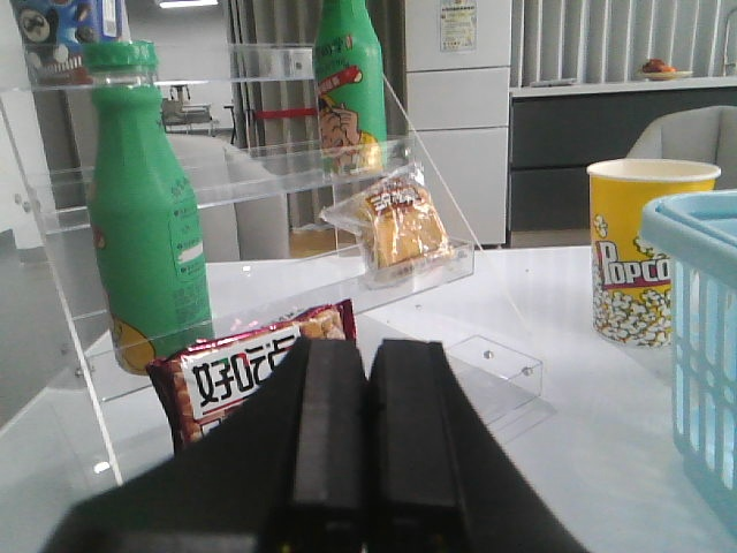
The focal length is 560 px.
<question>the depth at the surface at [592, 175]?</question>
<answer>The depth is 581 millimeters.</answer>
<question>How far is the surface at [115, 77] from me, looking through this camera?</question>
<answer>334 millimeters.</answer>
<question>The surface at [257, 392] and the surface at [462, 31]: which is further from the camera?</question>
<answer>My answer is the surface at [462, 31].</answer>
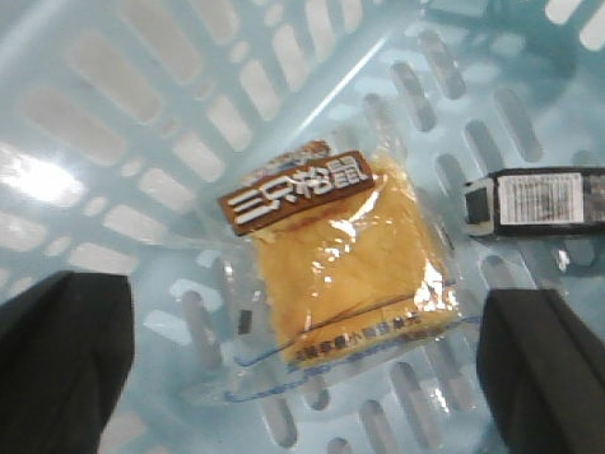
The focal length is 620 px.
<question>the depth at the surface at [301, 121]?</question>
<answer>The depth is 305 millimeters.</answer>
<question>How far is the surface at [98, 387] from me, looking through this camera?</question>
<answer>93 millimeters.</answer>
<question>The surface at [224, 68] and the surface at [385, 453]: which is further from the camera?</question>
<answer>My answer is the surface at [385, 453].</answer>
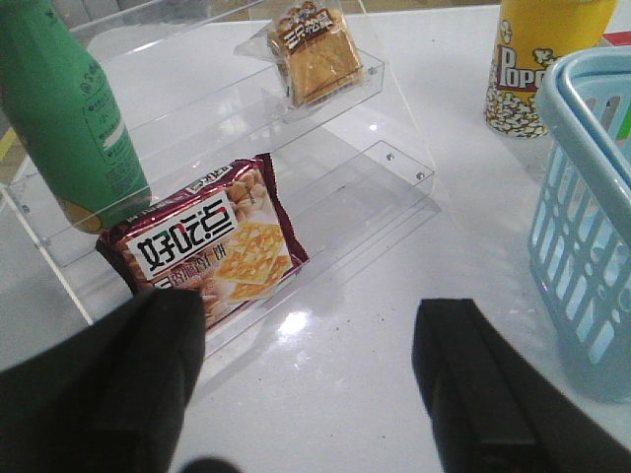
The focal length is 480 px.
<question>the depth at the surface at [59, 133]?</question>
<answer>The depth is 309 millimeters.</answer>
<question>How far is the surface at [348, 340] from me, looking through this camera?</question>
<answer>415 millimeters.</answer>
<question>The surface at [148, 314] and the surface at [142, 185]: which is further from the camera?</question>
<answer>My answer is the surface at [142, 185].</answer>
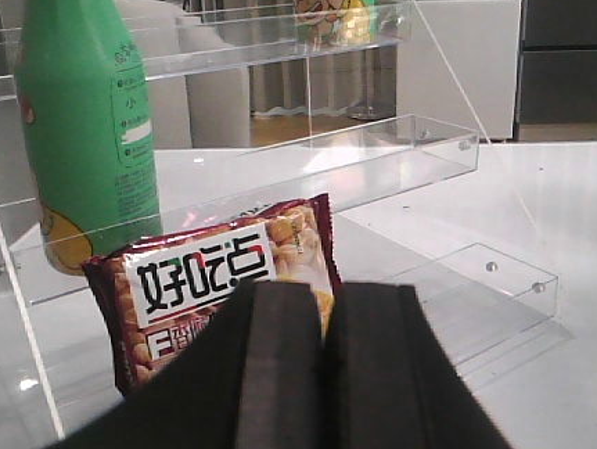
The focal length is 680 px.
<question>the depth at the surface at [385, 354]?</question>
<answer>The depth is 92 millimeters.</answer>
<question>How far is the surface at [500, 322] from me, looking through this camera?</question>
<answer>508 millimeters.</answer>
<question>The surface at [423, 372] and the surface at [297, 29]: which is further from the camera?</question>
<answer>My answer is the surface at [297, 29].</answer>
